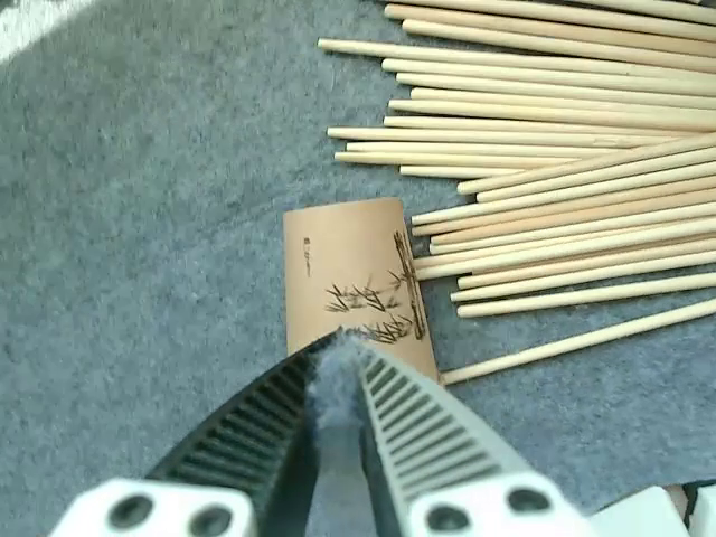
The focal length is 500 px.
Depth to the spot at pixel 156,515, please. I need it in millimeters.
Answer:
72 mm
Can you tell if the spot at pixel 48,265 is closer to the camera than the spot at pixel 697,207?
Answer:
No
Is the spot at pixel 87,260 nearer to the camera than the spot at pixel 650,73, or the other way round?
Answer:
The spot at pixel 650,73
